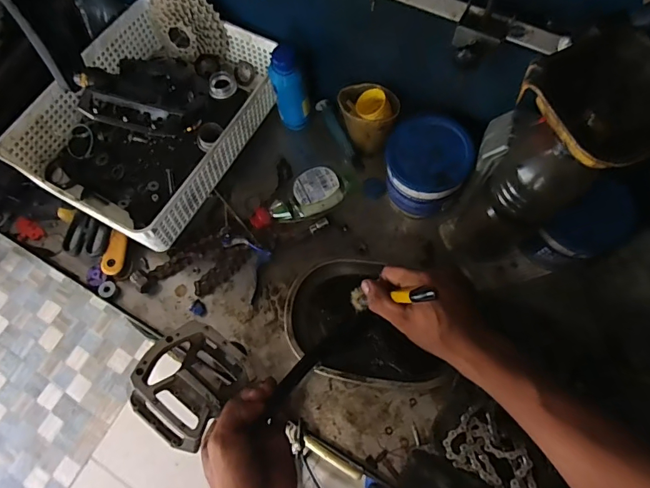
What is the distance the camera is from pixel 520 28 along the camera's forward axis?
40.3cm

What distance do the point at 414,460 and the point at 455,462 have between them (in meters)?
0.046

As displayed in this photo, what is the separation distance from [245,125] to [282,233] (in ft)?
0.521

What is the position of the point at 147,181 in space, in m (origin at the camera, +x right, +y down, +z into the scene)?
(-0.249, -0.088, 0.618)

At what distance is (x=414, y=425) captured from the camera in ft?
1.735

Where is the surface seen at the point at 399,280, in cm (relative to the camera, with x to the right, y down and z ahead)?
(7.8, 3.8, 46.8)

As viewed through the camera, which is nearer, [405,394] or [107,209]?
[405,394]

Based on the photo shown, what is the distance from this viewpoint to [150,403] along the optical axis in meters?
0.411

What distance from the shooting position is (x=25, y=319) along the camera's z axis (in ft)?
4.977

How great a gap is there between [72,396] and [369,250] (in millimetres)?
1267

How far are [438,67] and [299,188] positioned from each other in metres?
0.233

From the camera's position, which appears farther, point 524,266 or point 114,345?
point 114,345

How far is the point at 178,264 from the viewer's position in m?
0.621

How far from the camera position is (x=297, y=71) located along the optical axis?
0.558m

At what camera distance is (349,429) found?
53.3 centimetres

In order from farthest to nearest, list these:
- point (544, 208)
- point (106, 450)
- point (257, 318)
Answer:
point (106, 450), point (257, 318), point (544, 208)

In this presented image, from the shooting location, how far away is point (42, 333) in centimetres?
147.3

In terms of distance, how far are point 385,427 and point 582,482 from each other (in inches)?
8.30

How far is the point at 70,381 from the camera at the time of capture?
142.4 centimetres

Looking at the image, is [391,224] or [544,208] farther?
[391,224]

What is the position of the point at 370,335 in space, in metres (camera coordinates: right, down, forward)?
(0.058, 0.117, 0.576)

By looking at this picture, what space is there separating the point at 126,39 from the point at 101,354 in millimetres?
1148

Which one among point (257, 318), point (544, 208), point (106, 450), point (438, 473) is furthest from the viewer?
point (106, 450)
